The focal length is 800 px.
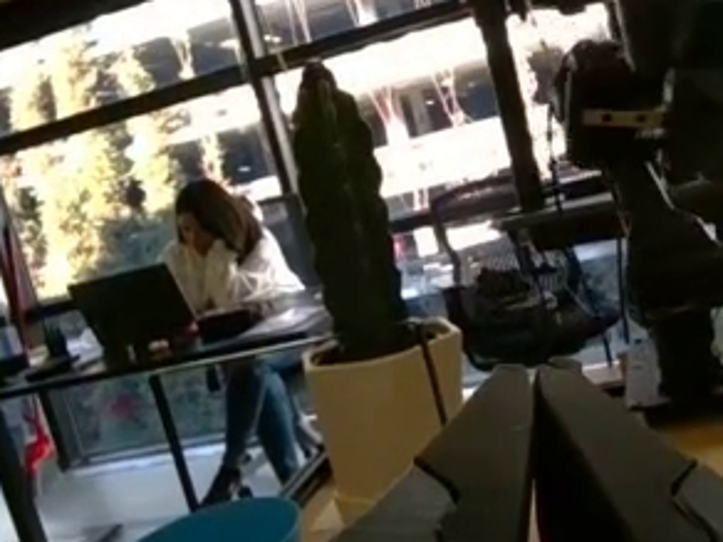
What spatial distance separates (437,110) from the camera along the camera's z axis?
10.808ft

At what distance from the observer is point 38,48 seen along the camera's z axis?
11.926 feet

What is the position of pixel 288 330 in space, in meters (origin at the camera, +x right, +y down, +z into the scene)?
(-0.179, 0.150, 2.076)

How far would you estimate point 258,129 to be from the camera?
3465 mm

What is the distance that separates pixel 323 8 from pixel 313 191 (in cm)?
288.2

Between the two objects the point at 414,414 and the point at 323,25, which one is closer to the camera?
the point at 414,414

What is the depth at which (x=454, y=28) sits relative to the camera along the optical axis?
126.52 inches

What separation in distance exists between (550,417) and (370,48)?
3370 millimetres

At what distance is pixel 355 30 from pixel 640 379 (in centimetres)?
278.8

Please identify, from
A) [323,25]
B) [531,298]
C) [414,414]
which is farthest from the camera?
[323,25]

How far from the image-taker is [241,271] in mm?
2660

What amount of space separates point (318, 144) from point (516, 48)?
0.854 m

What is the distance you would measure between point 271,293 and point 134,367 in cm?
61.2

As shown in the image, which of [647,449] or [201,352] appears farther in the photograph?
[201,352]

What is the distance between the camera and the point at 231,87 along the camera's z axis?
345.8 cm

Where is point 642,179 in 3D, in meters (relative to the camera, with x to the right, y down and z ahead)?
(0.236, -0.077, 0.648)

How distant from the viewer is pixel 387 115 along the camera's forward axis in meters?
3.356

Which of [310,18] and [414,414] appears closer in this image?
[414,414]

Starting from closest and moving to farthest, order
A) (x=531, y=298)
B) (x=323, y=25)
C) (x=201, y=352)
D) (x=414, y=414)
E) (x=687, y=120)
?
(x=687, y=120)
(x=414, y=414)
(x=201, y=352)
(x=531, y=298)
(x=323, y=25)

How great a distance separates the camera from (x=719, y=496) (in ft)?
0.211

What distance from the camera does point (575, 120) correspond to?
493 mm

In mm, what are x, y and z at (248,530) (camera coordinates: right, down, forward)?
(-70, 165, 522)

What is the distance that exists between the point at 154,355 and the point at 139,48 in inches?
68.41
